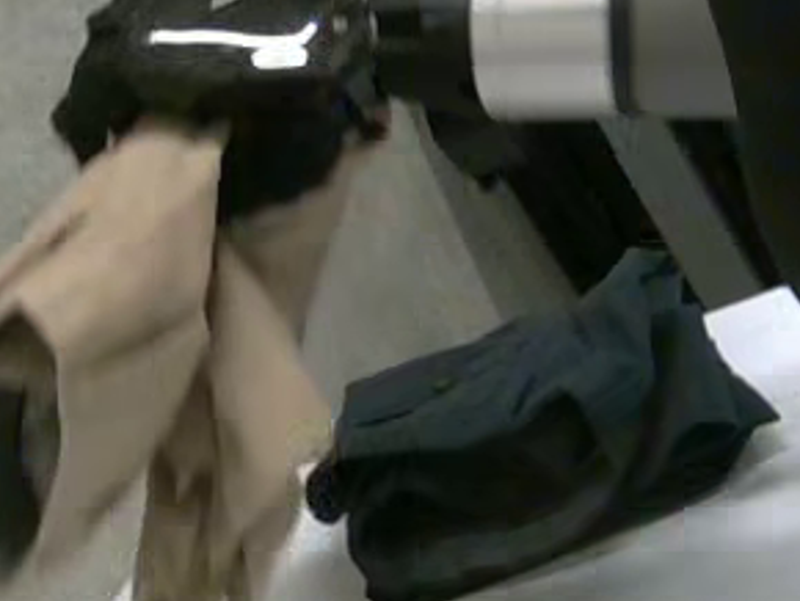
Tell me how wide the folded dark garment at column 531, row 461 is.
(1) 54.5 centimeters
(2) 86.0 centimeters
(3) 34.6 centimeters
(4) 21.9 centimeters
(4)

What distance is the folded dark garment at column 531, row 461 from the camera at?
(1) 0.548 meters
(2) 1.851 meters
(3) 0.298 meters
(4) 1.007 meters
(1)

